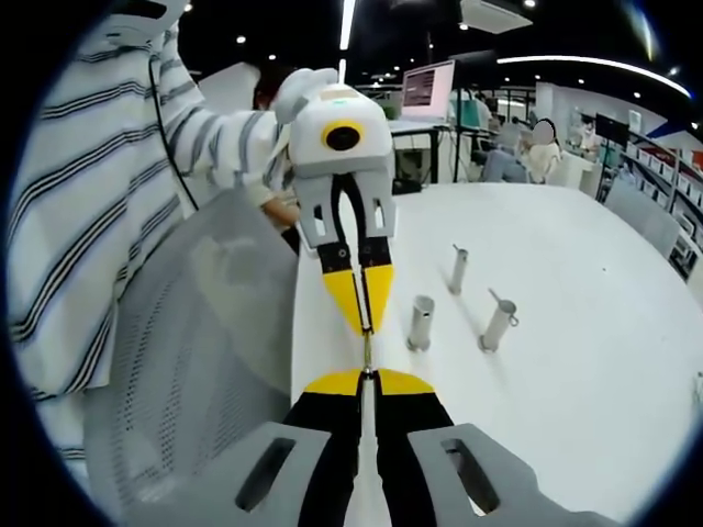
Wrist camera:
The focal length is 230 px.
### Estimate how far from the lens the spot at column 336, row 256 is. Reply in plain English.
The spot at column 336, row 256 sits about 16.3 centimeters away.

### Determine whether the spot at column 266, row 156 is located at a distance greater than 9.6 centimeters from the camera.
yes

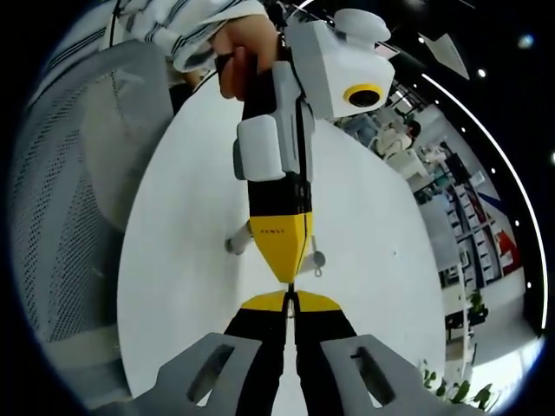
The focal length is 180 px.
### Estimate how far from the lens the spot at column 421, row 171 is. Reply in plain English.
The spot at column 421, row 171 sits about 278.9 centimeters away.

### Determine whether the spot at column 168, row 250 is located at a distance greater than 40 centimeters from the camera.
no

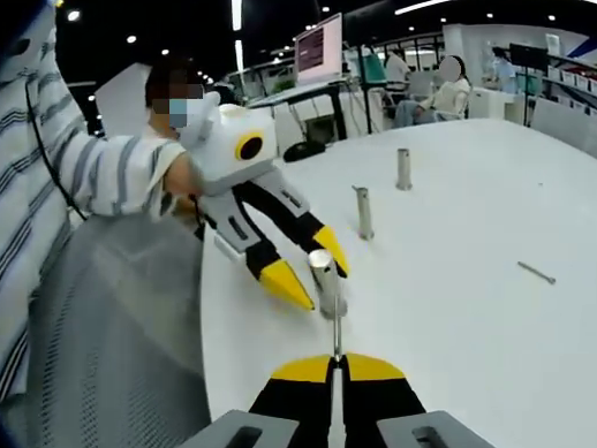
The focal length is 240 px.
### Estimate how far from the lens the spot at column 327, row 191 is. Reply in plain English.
The spot at column 327, row 191 sits about 41.4 centimeters away.

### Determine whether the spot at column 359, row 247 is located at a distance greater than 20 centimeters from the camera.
yes

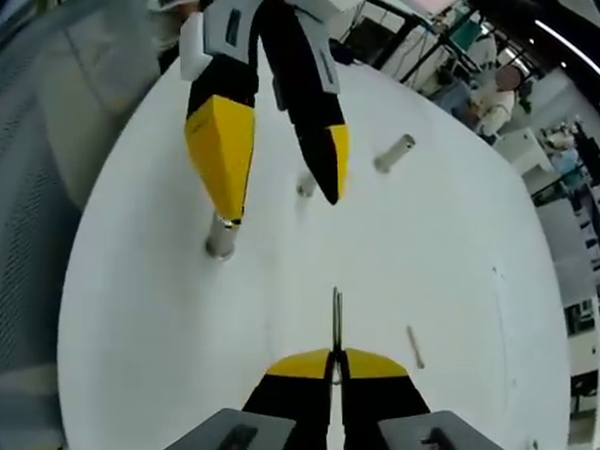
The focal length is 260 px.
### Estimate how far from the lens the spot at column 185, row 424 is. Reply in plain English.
The spot at column 185, row 424 sits about 13.8 centimeters away.

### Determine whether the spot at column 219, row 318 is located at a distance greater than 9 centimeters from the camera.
yes

